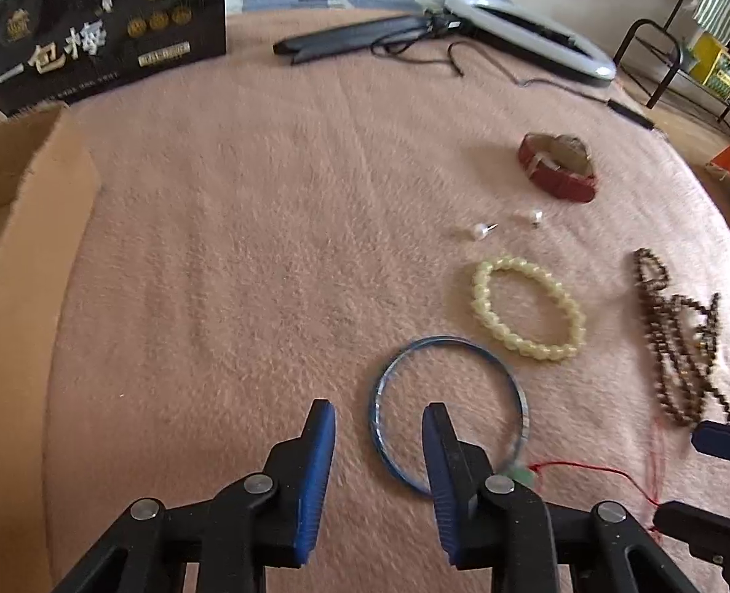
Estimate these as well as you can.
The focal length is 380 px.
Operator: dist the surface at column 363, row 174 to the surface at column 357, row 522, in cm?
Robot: ~18 cm.
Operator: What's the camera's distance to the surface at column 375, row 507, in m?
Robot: ~0.13 m.
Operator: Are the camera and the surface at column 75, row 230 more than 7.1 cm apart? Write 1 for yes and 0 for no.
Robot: 1
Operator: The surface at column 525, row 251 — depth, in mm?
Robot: ~197 mm.
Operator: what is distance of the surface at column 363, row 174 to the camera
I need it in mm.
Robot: ~209 mm.
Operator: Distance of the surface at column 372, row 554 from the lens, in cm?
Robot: ~12 cm.
